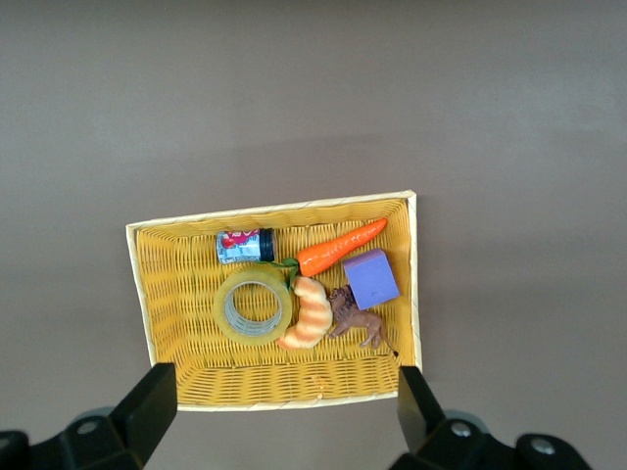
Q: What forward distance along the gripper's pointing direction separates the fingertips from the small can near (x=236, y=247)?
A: 36.6 cm
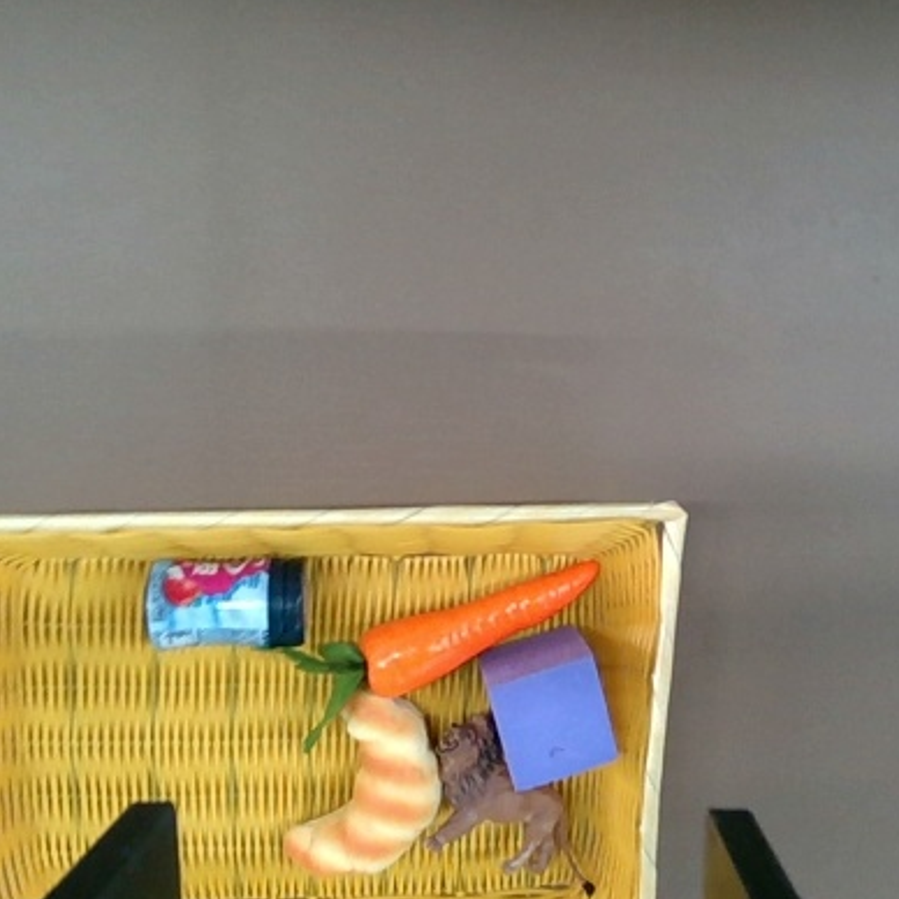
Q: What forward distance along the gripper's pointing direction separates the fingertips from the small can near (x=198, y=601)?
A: 29.3 cm
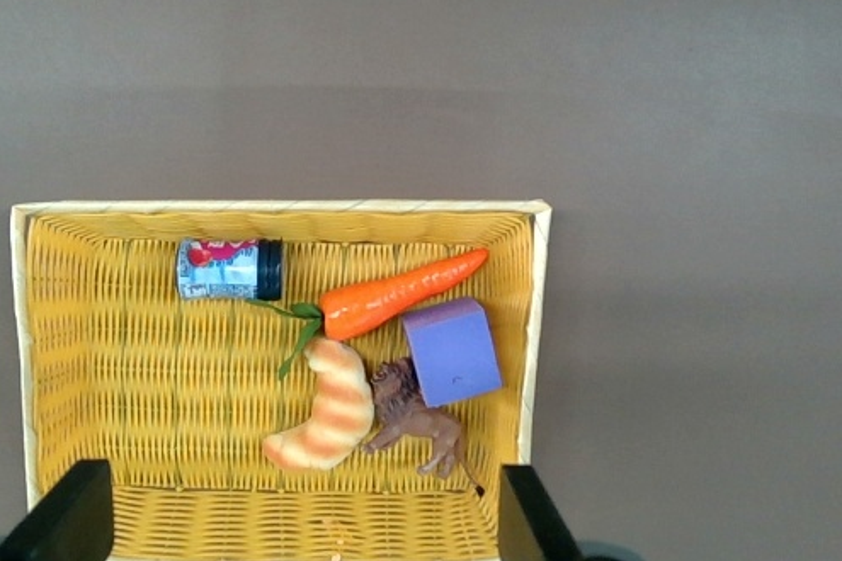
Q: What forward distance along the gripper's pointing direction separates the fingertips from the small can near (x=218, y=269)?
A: 33.3 cm
